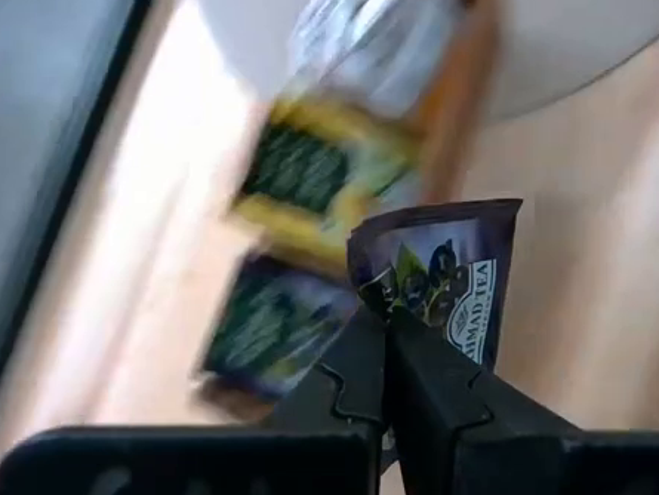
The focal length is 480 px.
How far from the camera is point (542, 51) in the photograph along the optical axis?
25.7 cm

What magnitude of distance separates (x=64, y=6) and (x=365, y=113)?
2087 mm

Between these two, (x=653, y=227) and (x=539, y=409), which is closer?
(x=539, y=409)

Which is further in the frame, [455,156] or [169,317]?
[169,317]

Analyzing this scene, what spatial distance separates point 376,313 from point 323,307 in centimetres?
14.5

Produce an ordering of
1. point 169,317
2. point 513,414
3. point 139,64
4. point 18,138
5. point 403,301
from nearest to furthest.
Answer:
point 513,414 < point 403,301 < point 169,317 < point 139,64 < point 18,138

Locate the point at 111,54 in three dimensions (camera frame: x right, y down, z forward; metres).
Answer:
(-0.169, -0.150, 0.378)

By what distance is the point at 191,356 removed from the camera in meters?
0.31

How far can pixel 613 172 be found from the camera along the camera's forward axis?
0.763 feet

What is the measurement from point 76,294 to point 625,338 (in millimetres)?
360

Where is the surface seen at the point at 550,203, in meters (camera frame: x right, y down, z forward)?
(0.114, -0.023, 0.242)

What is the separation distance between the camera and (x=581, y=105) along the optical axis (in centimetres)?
24.5

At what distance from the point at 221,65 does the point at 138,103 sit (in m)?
0.08

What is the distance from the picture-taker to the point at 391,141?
24.5 cm

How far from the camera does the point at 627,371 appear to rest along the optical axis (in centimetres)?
21.5

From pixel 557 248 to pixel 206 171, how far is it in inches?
9.06

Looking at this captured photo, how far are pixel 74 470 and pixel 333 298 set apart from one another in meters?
0.21

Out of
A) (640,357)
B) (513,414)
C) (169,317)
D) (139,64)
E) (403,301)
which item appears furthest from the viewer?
(139,64)

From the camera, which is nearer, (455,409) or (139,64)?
(455,409)

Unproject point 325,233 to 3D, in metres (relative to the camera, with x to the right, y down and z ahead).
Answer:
(-0.002, -0.007, 0.243)

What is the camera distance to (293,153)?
9.33 inches

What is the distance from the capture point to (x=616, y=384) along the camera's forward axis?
0.708 ft

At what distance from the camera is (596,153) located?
23.7 centimetres
